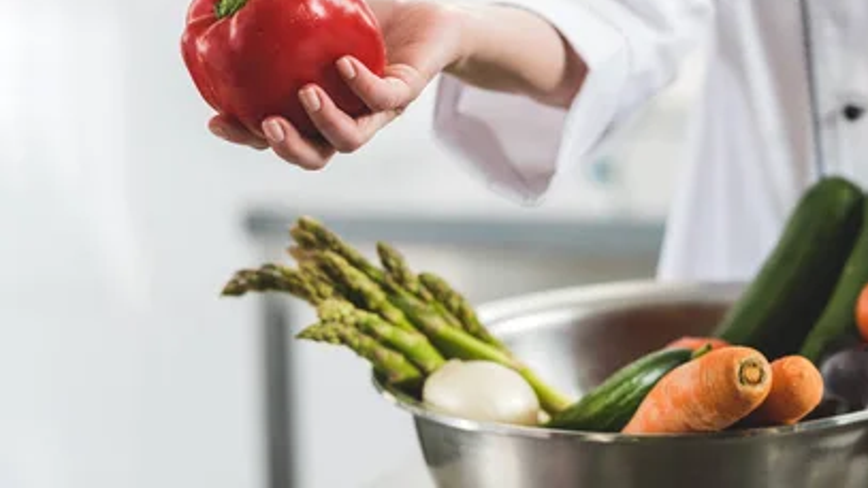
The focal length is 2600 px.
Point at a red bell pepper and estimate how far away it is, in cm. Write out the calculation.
Position in the image: (276, 33)
Edge pixels: (184, 30), (380, 37)
Apparent size = sqrt((380 - 184)**2 + (37 - 30)**2) = 196 px
Physical size ~ 8.7 cm
Distance = focal length * physical size / apparent size = 2600 * 8.7 / 196 = 115.4 cm
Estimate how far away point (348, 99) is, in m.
1.160
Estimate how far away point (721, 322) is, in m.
1.406
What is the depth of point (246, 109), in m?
1.151
